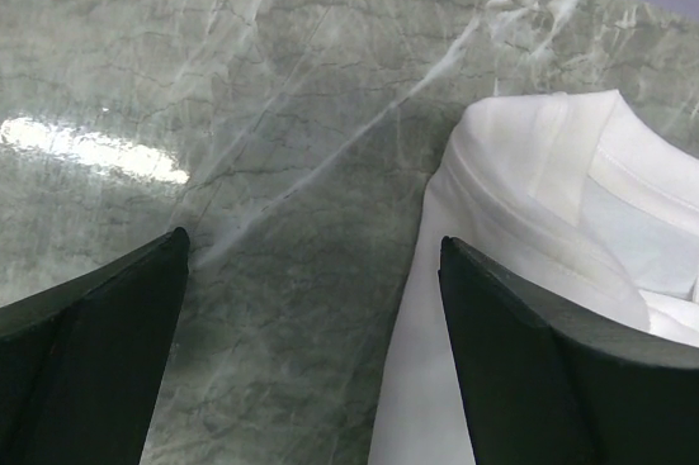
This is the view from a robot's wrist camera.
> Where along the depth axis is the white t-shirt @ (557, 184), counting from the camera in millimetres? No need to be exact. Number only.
177
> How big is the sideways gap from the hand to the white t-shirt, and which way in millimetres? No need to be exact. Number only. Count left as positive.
-86
